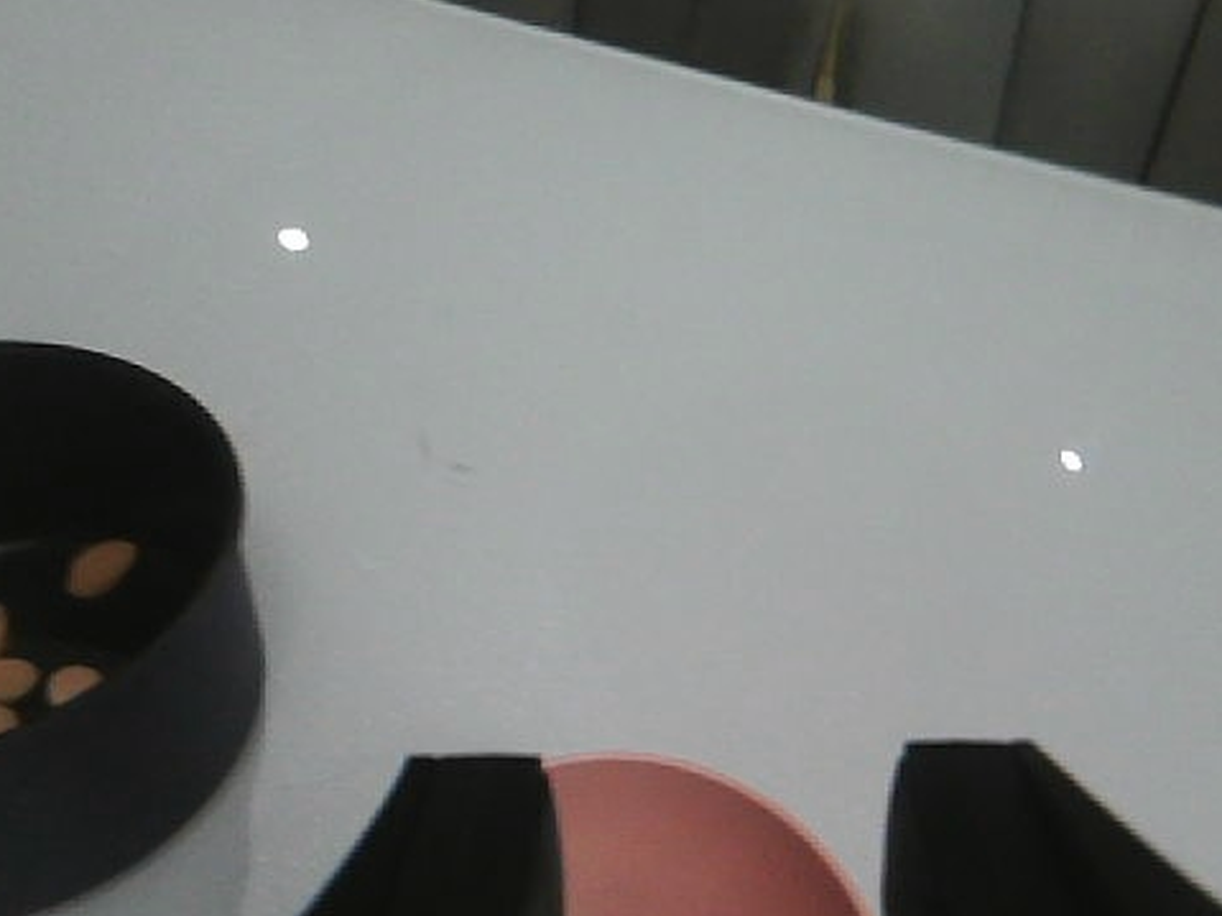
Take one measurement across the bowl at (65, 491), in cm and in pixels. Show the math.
True size ≈ 17.3 cm
Edges: (73, 350), (73, 894)
Size in pixels = 894 - 350 = 544 px
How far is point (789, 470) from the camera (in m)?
0.542
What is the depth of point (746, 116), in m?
0.786
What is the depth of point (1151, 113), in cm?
100.7
